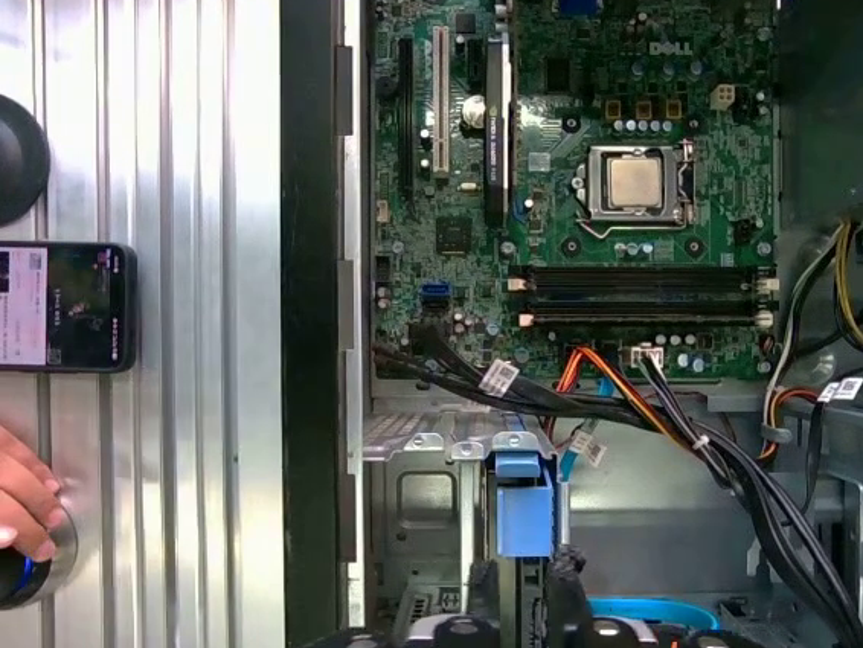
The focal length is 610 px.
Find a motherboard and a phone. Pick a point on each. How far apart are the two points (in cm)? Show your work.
Motherboard: pixel (574, 130), depth ≈ 36.5 cm
Phone: pixel (69, 311), depth ≈ 36.6 cm
Offset in the image plane ≈ 32.8 cm
Depth offset = 36.6 - 36.5 = 0.1 cm
Total distance = √(offset in the image plane² + depth offset²) = √(32.8² + 0.1²) = 32.8 cm
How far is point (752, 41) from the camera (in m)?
0.366
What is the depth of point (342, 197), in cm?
21.3
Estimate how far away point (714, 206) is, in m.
0.368
